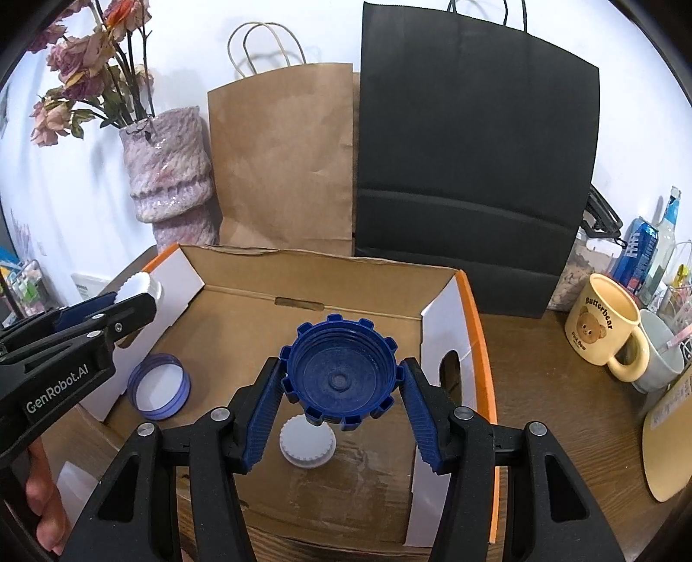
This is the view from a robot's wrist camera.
the small white ribbed cap at x=307, y=441 depth value (inches): 6.3
true distance the box floor at x=346, y=488 to point x=386, y=281 (inches): 7.3
which farther the large blue notched cap at x=341, y=372 or the box floor at x=346, y=488: box floor
farther from camera (point x=314, y=439 vs point x=510, y=364): point x=510, y=364
